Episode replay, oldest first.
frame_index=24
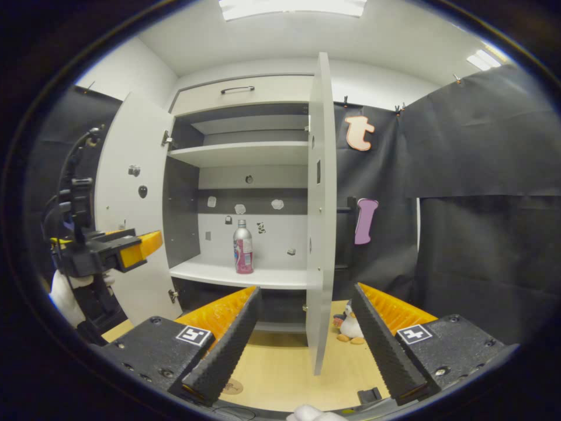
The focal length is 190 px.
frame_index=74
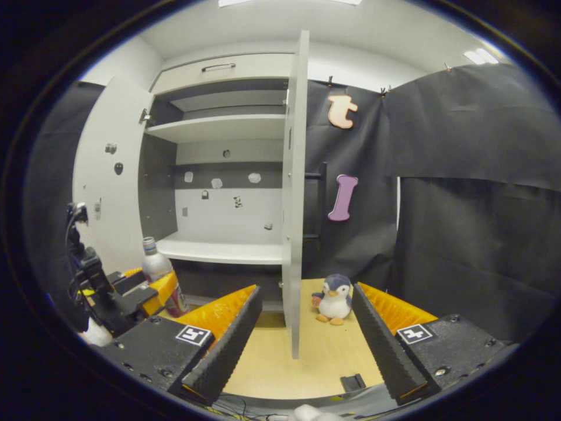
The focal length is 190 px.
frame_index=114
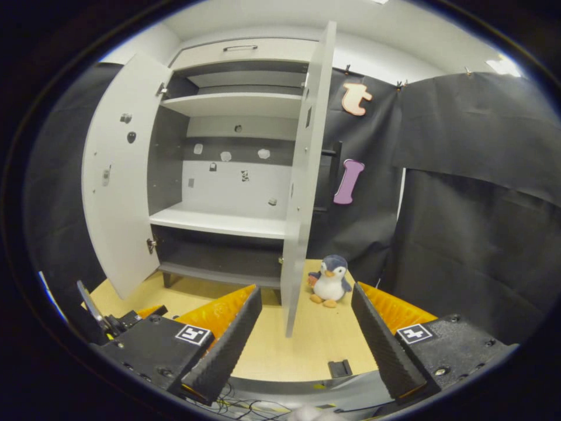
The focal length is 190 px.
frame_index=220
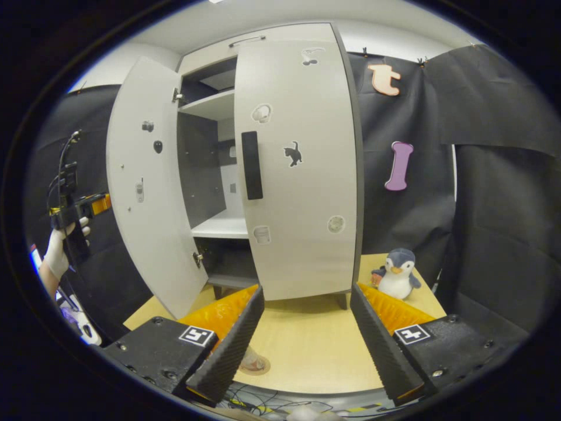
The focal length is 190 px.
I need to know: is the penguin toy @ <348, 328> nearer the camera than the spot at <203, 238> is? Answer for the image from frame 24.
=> yes
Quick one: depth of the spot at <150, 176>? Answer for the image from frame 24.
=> 44.2 cm
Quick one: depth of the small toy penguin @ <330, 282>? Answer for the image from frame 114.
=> 62.9 cm
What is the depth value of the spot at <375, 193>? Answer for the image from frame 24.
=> 96.1 cm
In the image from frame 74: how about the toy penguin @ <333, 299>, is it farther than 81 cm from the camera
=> no
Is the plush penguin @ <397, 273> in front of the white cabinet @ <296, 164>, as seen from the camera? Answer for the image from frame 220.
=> no
